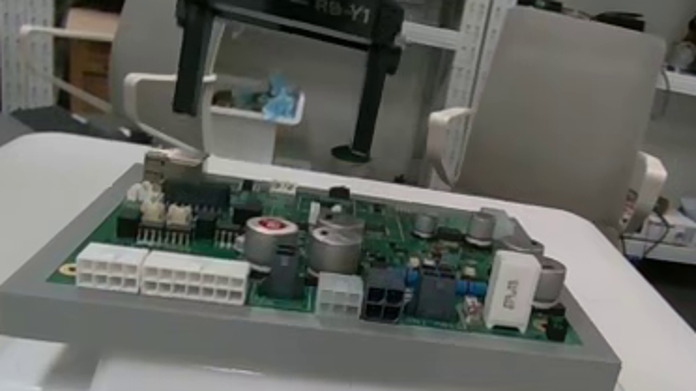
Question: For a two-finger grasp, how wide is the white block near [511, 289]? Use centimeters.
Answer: About 1.6 cm.

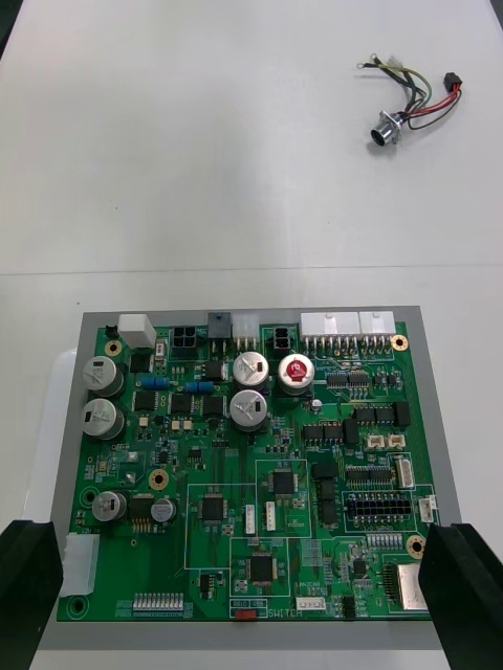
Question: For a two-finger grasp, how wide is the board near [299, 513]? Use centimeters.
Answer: About 17.3 cm.

